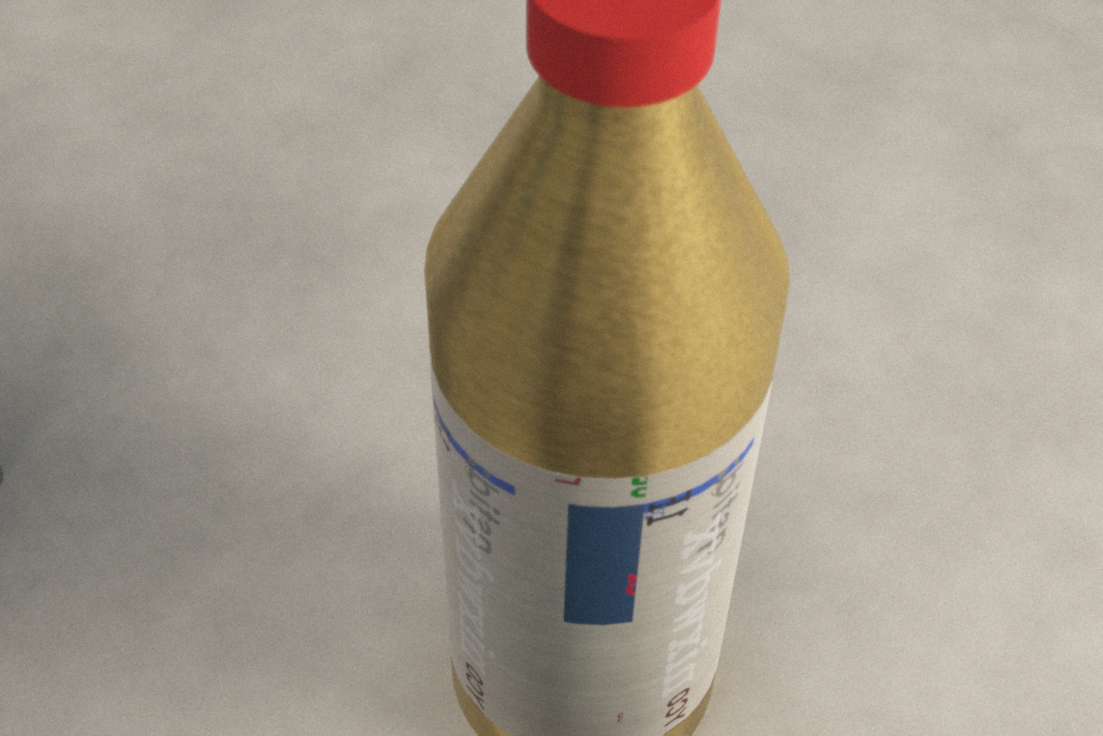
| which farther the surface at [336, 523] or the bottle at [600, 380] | surface at [336, 523] |
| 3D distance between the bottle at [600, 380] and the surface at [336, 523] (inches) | 7 |
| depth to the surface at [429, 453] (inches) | 17 |
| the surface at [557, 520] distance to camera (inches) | 11 |
